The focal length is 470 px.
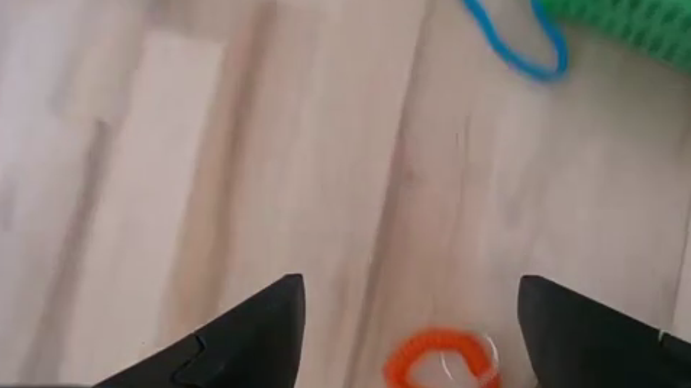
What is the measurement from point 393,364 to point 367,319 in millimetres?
24

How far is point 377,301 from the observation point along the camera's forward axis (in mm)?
218

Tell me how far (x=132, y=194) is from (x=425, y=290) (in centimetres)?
15.2

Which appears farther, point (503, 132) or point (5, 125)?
point (5, 125)

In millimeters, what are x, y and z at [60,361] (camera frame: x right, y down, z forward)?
(-140, 82, 233)

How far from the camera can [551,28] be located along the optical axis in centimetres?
22.4

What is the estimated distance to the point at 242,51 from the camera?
242 millimetres

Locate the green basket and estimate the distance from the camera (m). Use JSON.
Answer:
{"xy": [688, 19], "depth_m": 0.169}

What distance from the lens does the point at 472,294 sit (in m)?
0.213

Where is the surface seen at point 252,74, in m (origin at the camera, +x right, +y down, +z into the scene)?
(-0.046, -0.059, 0.239)

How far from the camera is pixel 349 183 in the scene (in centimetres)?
22.7

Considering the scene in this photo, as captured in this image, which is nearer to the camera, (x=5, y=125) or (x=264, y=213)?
(x=264, y=213)

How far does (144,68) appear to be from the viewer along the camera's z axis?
0.247m

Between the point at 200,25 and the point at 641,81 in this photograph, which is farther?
the point at 200,25

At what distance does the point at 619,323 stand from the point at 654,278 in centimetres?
16.2

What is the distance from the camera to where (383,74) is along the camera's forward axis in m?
0.231

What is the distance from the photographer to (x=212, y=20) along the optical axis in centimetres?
24.6
